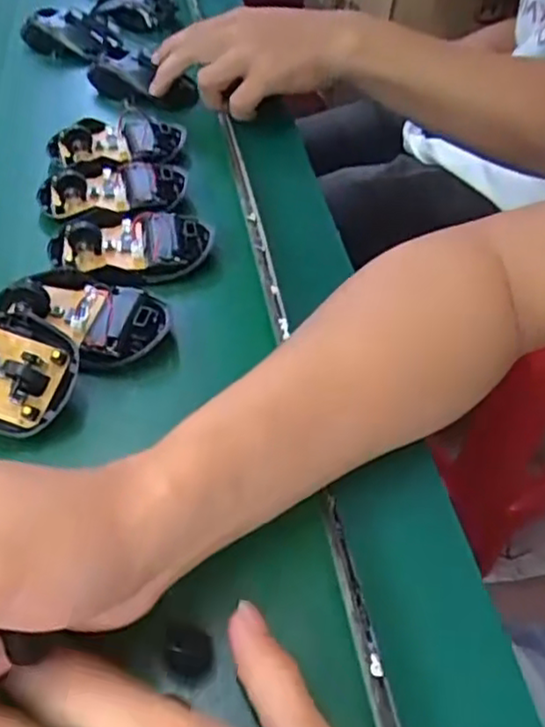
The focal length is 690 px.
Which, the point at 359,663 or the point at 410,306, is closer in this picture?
the point at 359,663

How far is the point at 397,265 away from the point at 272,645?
7.08 inches

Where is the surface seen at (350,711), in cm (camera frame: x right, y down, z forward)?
(2.8, 12.5, 25.2)

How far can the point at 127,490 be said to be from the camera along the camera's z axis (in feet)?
0.77

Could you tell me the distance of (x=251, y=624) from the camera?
0.836 ft

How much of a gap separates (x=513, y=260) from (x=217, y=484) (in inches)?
6.99

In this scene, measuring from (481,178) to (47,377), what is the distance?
22.40 inches

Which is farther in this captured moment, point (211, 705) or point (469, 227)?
point (469, 227)

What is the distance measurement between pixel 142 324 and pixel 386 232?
1.693 feet

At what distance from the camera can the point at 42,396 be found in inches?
12.82

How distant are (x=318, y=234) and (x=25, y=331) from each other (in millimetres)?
201

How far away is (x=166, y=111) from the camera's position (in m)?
0.56

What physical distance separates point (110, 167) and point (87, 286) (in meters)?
0.12

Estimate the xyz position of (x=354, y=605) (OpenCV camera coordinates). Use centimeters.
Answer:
(3.3, 9.9, 28.5)

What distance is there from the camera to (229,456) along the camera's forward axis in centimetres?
25.0

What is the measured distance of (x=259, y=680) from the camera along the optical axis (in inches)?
9.33

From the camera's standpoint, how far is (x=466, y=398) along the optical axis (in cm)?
32.1

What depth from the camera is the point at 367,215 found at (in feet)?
2.64

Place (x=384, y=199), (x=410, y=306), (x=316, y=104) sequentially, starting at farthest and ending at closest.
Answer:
(x=384, y=199)
(x=316, y=104)
(x=410, y=306)

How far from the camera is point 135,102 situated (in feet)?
1.84

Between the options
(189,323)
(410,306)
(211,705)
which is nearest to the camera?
(211,705)

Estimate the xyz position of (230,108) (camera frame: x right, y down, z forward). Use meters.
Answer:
(-0.031, -0.191, 0.513)

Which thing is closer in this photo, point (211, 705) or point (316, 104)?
point (211, 705)
